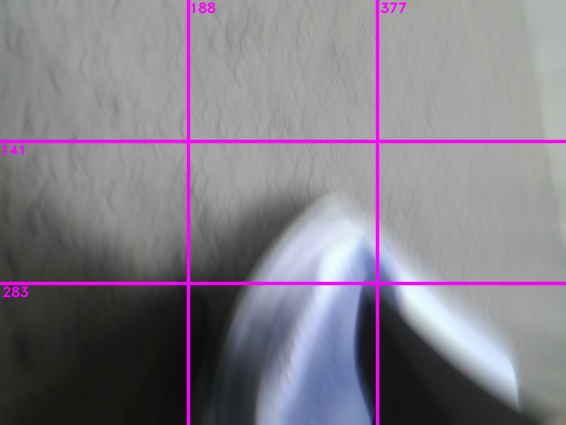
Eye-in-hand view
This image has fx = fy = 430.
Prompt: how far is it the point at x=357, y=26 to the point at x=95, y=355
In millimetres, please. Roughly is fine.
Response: Straight line: 153 millimeters.

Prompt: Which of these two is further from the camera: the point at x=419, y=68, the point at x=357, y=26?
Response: I'd go with the point at x=419, y=68.

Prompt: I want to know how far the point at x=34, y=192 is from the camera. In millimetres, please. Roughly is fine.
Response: That's 96 millimeters.

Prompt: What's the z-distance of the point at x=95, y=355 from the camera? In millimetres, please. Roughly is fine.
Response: Close to 108 millimeters.

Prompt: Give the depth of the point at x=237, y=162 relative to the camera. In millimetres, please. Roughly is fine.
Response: The point at x=237, y=162 sits about 138 millimeters away.

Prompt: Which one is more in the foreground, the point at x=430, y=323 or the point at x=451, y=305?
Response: I'd say the point at x=430, y=323.

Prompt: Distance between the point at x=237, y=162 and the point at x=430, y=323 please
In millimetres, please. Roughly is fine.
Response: Around 86 millimeters, point to point.

